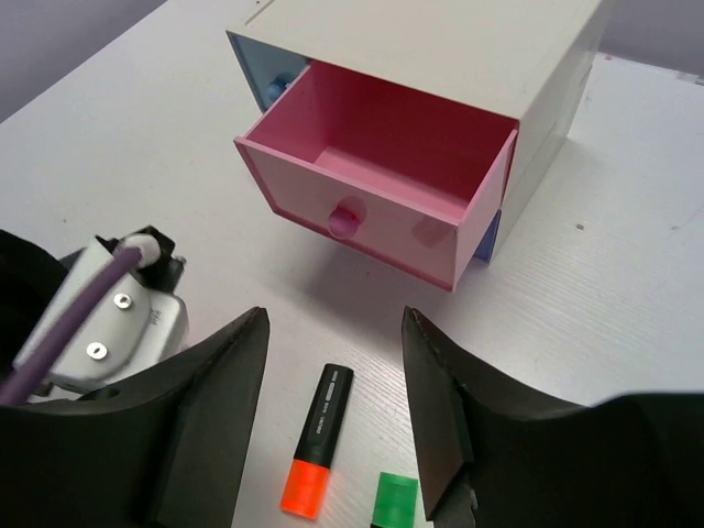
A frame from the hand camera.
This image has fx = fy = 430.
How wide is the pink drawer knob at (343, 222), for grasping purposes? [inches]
0.7in.
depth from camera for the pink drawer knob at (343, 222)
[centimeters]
26.1cm.
